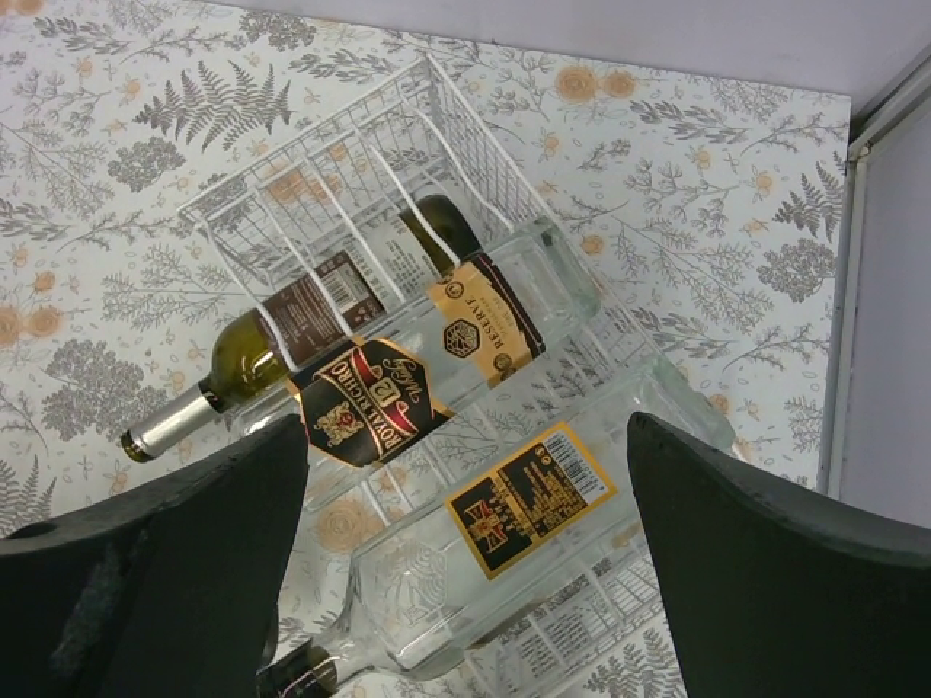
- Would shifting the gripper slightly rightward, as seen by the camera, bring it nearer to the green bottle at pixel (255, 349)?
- No
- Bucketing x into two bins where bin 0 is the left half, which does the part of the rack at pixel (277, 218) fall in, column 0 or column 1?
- Column 0
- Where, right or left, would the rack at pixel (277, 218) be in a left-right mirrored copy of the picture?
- Right
